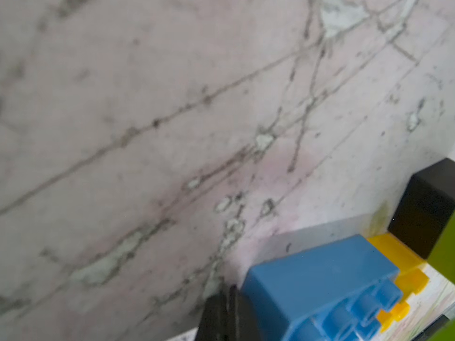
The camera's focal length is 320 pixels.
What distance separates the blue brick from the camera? 3.7 in
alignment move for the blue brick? Right by 1.1 in / up by 0.2 in
